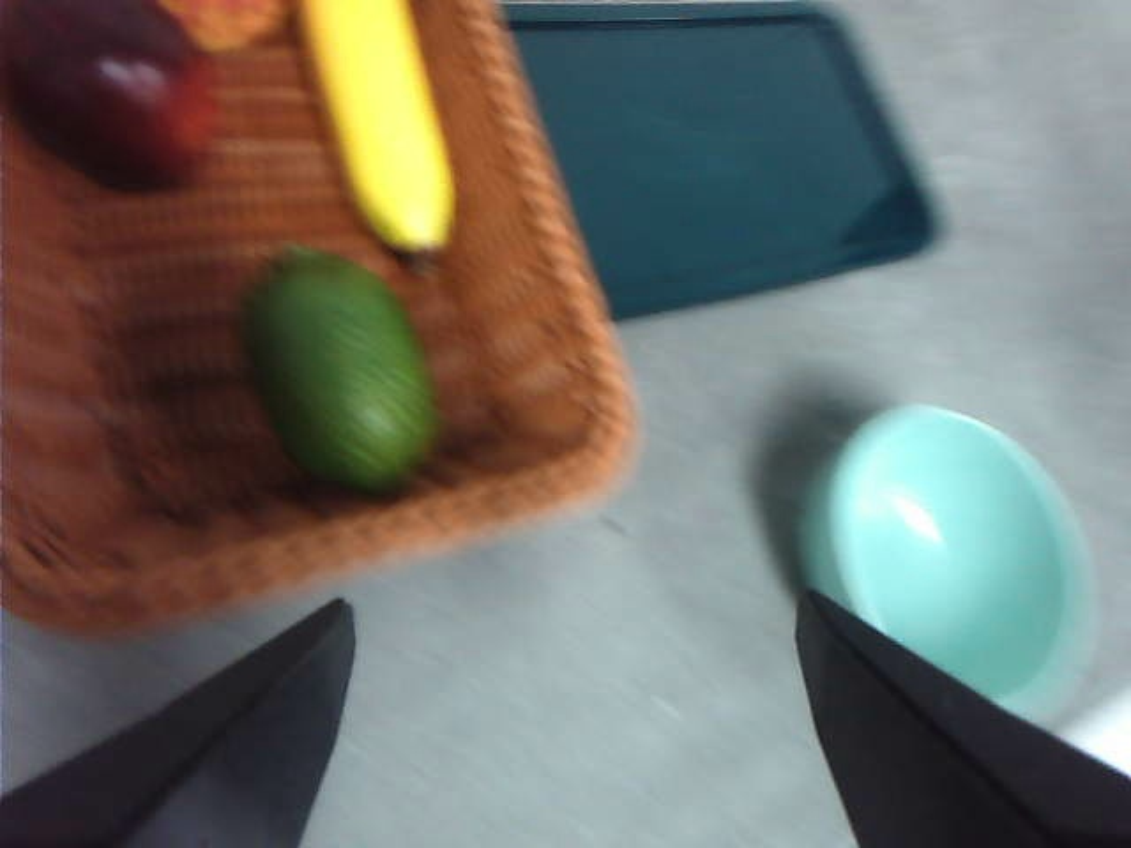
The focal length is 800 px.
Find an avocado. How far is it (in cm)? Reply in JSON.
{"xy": [343, 380], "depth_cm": 25.3}
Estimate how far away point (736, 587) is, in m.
0.346
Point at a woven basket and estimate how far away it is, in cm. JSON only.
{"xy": [159, 504], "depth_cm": 27.3}
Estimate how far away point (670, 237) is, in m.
0.391
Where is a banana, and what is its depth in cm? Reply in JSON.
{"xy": [363, 43], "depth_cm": 30.5}
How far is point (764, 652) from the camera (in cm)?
34.1
